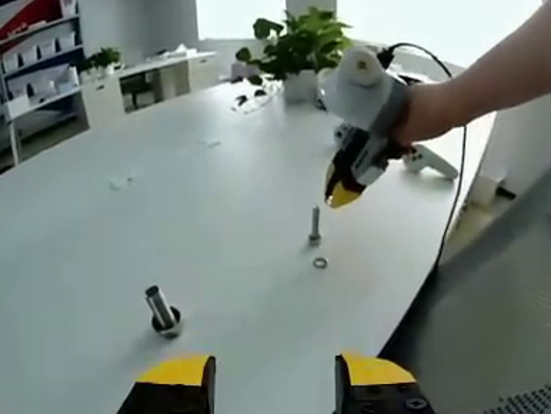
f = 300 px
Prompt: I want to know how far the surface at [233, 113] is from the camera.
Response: I'd say 97.2 cm.

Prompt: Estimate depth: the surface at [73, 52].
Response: The depth is 386.2 cm.

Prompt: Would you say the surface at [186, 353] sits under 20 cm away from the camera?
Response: No.

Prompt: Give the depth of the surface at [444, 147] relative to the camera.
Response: I'd say 74.2 cm.

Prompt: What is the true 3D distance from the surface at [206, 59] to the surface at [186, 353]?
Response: Looks like 338.1 cm.

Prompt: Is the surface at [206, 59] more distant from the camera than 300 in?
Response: No.

